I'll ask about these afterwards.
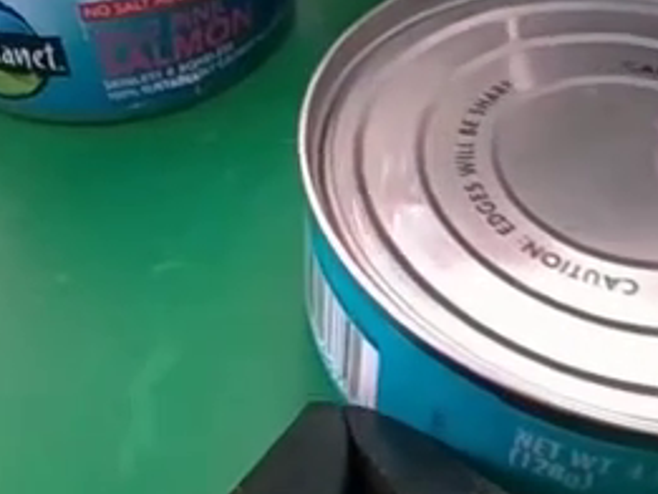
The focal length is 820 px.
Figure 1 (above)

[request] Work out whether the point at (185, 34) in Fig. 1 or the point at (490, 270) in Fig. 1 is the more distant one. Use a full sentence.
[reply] Ranking the point at (185, 34) in Fig. 1 and the point at (490, 270) in Fig. 1 by depth, the farther comes out as the point at (185, 34) in Fig. 1.
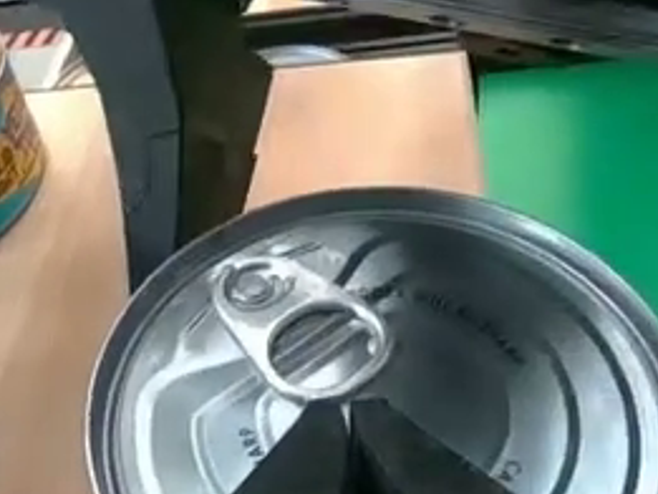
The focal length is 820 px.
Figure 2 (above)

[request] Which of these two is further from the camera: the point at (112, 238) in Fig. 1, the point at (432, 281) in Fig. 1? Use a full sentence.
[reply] Between the point at (112, 238) in Fig. 1 and the point at (432, 281) in Fig. 1, the one lying at greater depth is the point at (112, 238) in Fig. 1.
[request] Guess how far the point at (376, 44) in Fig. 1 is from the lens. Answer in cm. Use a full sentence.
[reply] The camera sees the point at (376, 44) in Fig. 1 at a depth of 11.0 cm.
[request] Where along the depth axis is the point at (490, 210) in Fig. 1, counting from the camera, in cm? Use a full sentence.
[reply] The point at (490, 210) in Fig. 1 sits 9.4 cm from the camera.
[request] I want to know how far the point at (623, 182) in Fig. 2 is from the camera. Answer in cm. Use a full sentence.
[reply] Looking through the camera, the point at (623, 182) in Fig. 2 is about 40.6 cm away.
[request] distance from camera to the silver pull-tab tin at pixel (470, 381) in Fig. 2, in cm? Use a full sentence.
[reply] The silver pull-tab tin at pixel (470, 381) in Fig. 2 appears at a camera distance of 12.9 cm.
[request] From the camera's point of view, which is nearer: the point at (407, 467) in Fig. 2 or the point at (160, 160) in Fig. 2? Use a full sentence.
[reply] Of the point at (160, 160) in Fig. 2 and the point at (407, 467) in Fig. 2, the one nearer the lens is the point at (407, 467) in Fig. 2.
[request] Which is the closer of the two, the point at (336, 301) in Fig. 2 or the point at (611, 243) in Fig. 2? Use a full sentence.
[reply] Comparing how far the point at (336, 301) in Fig. 2 and the point at (611, 243) in Fig. 2 are from the camera, the nearer is the point at (336, 301) in Fig. 2.
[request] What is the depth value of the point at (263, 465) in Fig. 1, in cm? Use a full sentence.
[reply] The z-distance from the camera to the point at (263, 465) in Fig. 1 is 8.3 cm.
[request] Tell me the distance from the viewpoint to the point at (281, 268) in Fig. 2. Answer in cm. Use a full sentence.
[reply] The z-distance from the camera to the point at (281, 268) in Fig. 2 is 14.0 cm.
